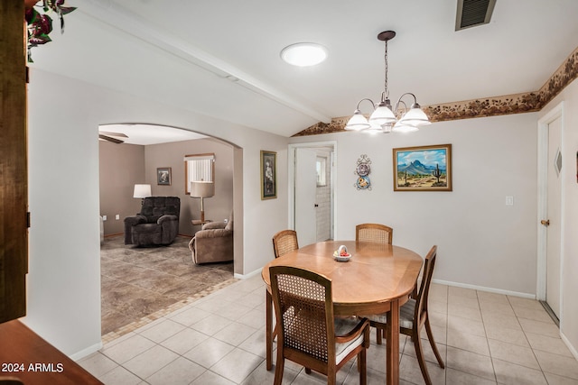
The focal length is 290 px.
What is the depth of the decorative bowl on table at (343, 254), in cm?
241.0
